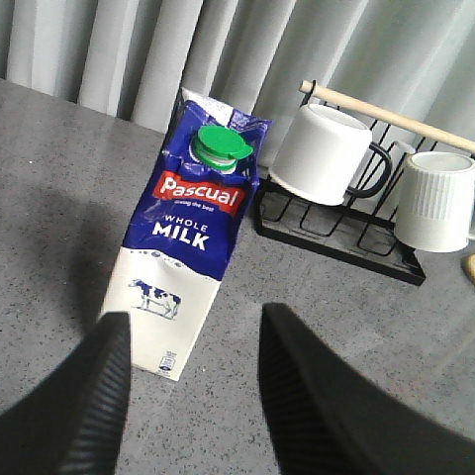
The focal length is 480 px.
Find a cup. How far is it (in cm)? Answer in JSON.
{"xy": [438, 182], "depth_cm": 54.3}
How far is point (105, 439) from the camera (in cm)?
8.4
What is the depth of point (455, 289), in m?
0.658
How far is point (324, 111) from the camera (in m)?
0.546
